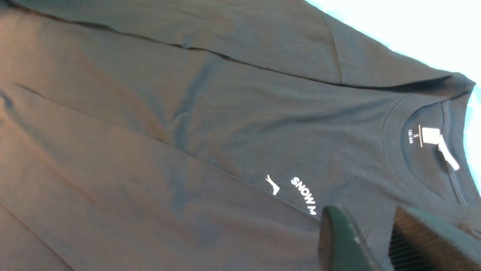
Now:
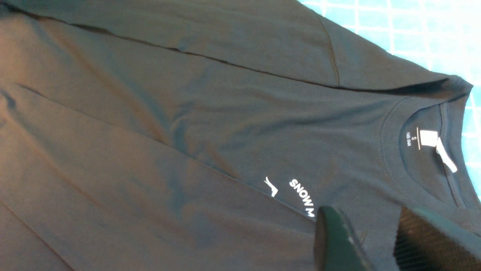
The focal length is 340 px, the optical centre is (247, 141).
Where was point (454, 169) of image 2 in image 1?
[456, 167]
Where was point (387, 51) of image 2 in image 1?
[389, 48]
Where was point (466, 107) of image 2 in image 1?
[468, 105]
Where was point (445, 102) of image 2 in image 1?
[448, 100]
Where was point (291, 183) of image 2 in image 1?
[292, 181]
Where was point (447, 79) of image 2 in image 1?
[449, 77]
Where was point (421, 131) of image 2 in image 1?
[423, 129]
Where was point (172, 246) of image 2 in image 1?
[174, 244]
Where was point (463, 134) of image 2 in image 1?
[465, 131]
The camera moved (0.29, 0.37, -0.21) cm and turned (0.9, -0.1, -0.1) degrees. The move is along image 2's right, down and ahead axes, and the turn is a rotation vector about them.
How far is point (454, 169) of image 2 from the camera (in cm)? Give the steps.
Match in image 1: (456, 167)
Lens distortion: small
Without the rotation = (456, 167) rotated by (-0.9, 0.1, 0.1) degrees = (457, 173)
Disparity in y = 173 - 169 = 4 px, too small to triangulate
Estimated depth ≈ 38.9 cm
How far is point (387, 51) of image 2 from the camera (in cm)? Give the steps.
Match in image 1: (389, 48)
Lens distortion: small
Without the rotation = (389, 48) rotated by (-0.9, 0.1, 0.1) degrees = (389, 54)
Disparity in y = 54 - 51 = 3 px, too small to triangulate
Estimated depth ≈ 47.9 cm
